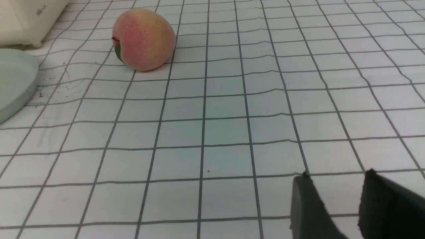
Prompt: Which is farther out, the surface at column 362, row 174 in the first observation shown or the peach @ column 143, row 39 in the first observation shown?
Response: The peach @ column 143, row 39 in the first observation shown.

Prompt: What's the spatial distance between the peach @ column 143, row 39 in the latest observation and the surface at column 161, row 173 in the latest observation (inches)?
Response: 7 inches.

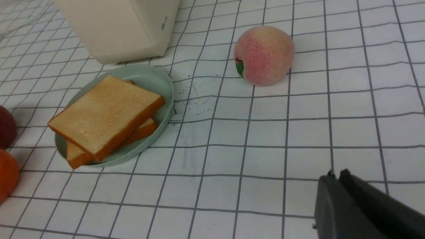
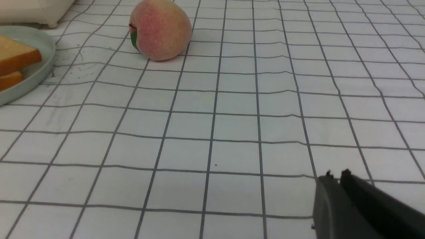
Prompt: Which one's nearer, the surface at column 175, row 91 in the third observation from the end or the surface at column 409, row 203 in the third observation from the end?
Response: The surface at column 409, row 203 in the third observation from the end.

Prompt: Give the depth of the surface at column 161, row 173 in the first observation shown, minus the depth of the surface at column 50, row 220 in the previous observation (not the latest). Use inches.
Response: -4 inches.

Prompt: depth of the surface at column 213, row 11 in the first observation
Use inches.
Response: 21 inches.

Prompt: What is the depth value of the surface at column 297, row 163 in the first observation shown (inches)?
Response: 11 inches.

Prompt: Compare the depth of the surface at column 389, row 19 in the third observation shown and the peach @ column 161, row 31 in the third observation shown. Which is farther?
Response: The surface at column 389, row 19 in the third observation shown.

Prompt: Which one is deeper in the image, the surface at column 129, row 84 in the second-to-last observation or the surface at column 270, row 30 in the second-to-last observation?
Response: The surface at column 129, row 84 in the second-to-last observation.

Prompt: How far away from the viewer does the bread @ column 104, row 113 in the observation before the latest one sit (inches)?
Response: 16 inches.

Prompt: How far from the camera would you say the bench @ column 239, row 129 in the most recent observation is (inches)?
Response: 12 inches.

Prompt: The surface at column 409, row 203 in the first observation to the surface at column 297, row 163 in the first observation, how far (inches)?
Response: 7 inches.

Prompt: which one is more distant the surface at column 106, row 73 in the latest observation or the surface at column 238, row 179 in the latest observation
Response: The surface at column 106, row 73 in the latest observation.

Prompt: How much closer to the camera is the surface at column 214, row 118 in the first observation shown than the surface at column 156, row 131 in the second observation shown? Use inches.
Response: 3 inches.

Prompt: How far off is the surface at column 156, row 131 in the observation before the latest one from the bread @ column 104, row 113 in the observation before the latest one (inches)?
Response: 3 inches.

